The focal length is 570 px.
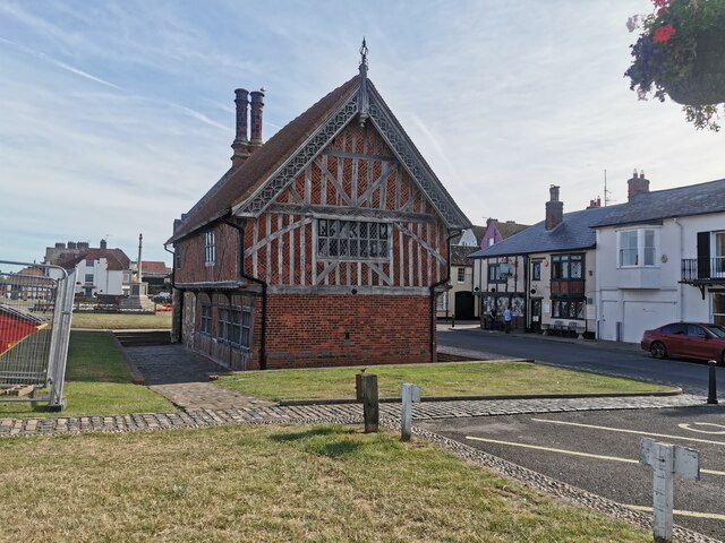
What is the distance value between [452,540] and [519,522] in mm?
774

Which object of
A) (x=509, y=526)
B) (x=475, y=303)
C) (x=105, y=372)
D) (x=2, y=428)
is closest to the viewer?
(x=509, y=526)

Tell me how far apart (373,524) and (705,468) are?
15.8 feet

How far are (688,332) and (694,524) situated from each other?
66.0 ft

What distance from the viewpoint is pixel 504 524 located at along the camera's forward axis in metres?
4.93

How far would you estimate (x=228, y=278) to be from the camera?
17.9 m

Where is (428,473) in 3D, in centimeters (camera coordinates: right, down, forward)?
(74, 225, 636)

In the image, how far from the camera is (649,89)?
2.63m

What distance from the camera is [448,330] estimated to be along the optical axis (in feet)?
129

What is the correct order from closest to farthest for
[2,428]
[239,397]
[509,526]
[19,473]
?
[509,526] → [19,473] → [2,428] → [239,397]

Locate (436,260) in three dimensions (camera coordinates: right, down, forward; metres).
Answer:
(2.55, -0.37, 19.69)

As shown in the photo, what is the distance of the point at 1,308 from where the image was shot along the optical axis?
9258 millimetres

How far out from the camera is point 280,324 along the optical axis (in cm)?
1709

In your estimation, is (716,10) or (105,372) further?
(105,372)

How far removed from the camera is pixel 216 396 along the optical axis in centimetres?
1159

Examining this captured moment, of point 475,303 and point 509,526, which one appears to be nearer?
point 509,526

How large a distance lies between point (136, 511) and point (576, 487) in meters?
4.47

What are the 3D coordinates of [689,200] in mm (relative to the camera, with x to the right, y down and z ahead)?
(16695, -3617, 29219)

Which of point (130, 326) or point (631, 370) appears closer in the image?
point (631, 370)

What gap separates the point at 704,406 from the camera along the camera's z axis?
12.1m

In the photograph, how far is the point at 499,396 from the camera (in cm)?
1188

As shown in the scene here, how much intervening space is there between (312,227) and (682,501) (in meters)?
13.3

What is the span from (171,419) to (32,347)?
288cm
